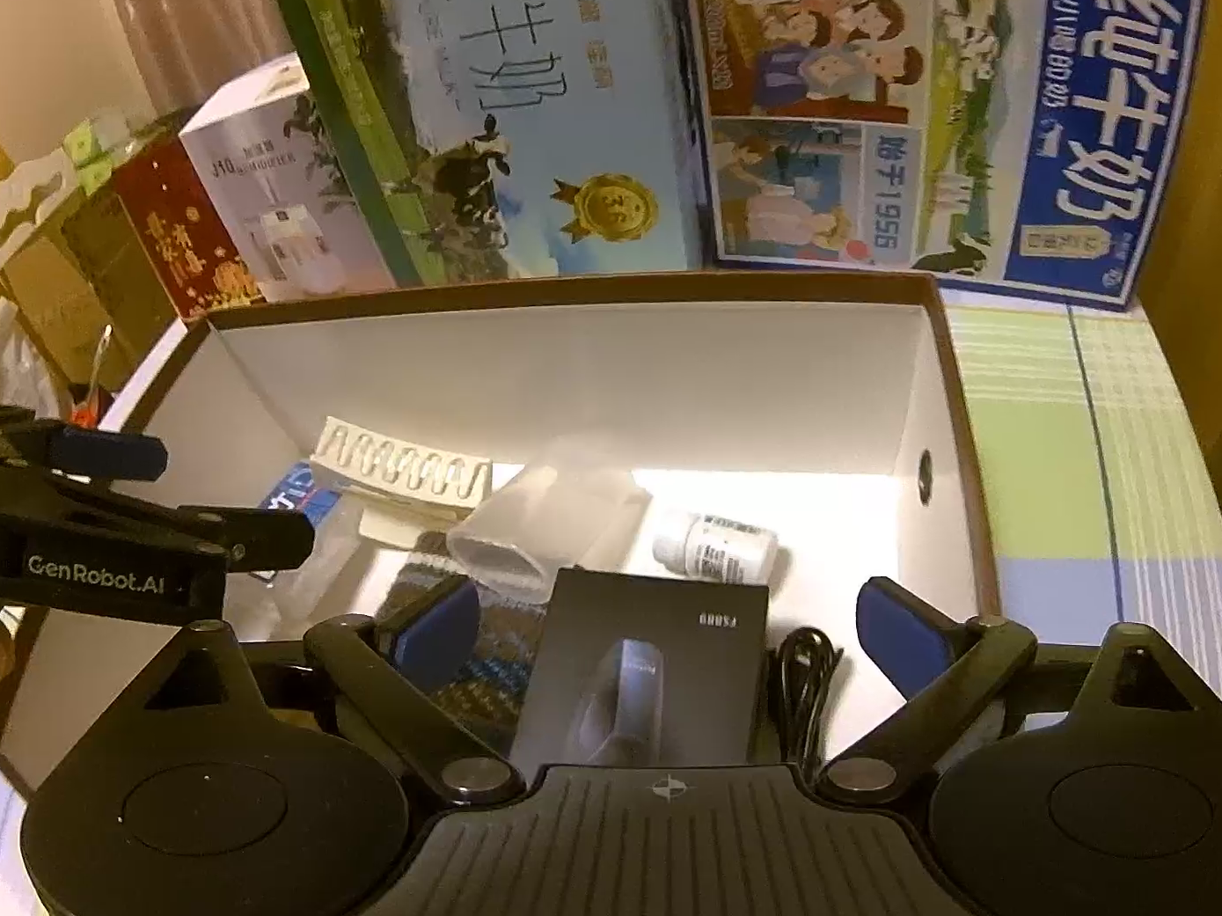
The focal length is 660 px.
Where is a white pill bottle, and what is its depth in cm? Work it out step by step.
Position in the image: (701, 546)
Edges: (653, 540), (775, 557)
Size in the image = √((775 - 653)² + (557 - 540)²) = 123 px
Actual size ≈ 5.1 cm
Depth = focal length · actual size / size in the image = 660 · 5.1 / 123 = 27.4 cm
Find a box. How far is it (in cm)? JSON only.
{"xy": [256, 145], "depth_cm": 33.0}
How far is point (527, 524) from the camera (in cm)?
26.6
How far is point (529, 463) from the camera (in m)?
0.308
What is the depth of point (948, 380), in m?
0.190
